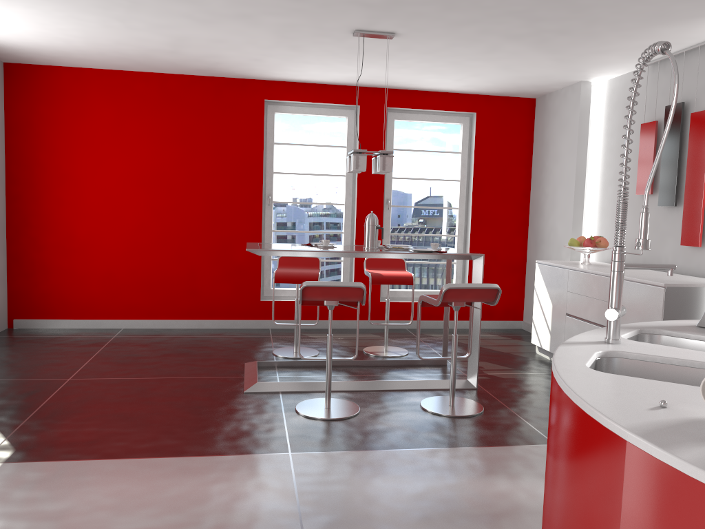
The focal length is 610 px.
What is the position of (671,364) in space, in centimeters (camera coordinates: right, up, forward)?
(94, -29, 179)

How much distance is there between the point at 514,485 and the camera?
9.57ft

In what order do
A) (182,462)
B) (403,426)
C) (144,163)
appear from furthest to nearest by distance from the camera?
(144,163) → (403,426) → (182,462)

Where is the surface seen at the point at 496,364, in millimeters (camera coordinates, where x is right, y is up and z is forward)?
(1246, -864, 5299)

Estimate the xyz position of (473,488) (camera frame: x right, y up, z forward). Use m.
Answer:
(0.57, -1.05, 2.87)

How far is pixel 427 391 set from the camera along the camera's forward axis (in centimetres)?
441

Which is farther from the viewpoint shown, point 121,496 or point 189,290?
point 189,290

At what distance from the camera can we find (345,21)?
14.0ft

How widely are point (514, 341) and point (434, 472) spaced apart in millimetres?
3506

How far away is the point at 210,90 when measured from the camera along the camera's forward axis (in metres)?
6.23

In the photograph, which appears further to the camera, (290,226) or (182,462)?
(290,226)

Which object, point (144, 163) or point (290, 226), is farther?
point (290, 226)

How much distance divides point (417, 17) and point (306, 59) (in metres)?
1.52

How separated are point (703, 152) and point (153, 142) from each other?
4913 mm

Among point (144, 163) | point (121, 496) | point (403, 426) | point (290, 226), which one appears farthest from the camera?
point (290, 226)

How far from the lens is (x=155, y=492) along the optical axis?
2728mm

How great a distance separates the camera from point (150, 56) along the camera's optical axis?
5.48 metres

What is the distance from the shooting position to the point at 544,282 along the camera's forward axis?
554 cm

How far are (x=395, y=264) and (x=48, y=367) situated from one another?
120 inches

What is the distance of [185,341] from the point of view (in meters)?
5.79

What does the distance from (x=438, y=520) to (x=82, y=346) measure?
4028 millimetres

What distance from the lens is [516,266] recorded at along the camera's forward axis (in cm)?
694

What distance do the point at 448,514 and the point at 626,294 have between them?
2.46m
